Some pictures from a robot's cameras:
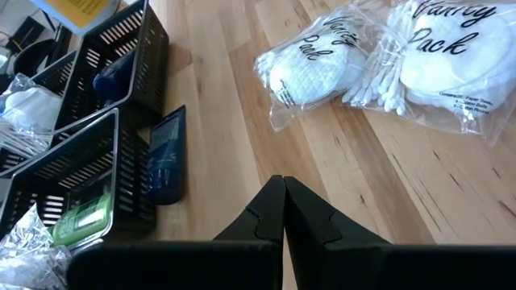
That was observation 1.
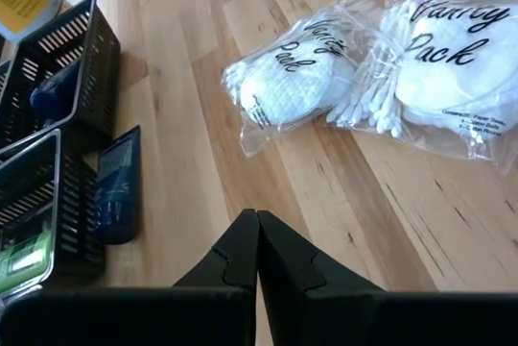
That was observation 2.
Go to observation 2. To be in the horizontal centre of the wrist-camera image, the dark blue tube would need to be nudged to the right.
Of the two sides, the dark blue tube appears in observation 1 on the left.
